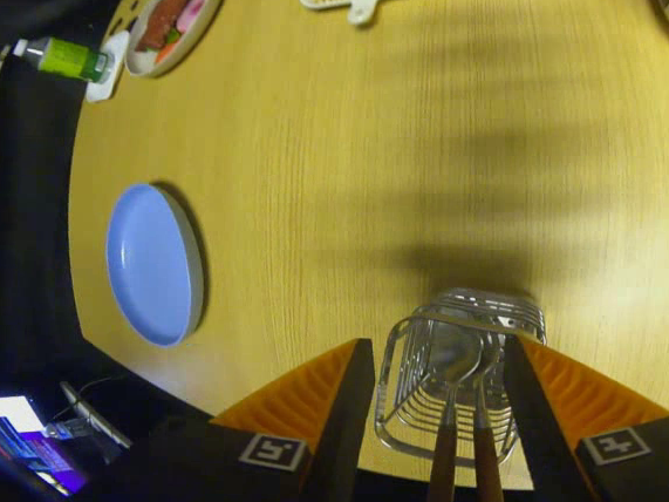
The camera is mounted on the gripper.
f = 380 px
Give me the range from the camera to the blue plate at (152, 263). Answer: Approx. 0.451 meters.
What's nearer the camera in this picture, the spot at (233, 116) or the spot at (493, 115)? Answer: The spot at (493, 115).
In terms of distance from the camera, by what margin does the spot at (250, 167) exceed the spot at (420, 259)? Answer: Approx. 0.088 meters.
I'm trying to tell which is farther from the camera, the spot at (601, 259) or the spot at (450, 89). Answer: The spot at (450, 89).
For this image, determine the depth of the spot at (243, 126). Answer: Approx. 0.364 meters.
